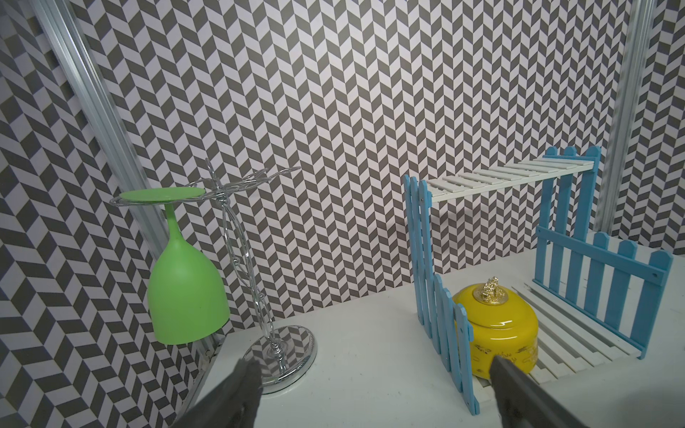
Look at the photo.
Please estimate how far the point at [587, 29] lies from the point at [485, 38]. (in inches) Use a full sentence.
The real-world distance between the point at [587, 29] and the point at [485, 38] is approximately 10.9 inches.

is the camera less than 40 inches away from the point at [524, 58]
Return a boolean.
True

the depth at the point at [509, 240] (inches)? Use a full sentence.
The z-distance from the camera to the point at [509, 240] is 27.9 inches.

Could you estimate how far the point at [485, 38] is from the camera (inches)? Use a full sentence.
Along the camera's viewing axis, the point at [485, 38] is 21.0 inches out.

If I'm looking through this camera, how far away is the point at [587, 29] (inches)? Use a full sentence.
The distance from the camera to the point at [587, 29] is 22.8 inches.

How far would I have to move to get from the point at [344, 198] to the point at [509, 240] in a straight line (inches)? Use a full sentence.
From the point at [344, 198] to the point at [509, 240] it is 19.8 inches.

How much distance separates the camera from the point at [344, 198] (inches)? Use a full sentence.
The distance between the lens and the point at [344, 198] is 22.5 inches.

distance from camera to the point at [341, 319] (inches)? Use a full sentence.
The camera sees the point at [341, 319] at a depth of 21.8 inches.

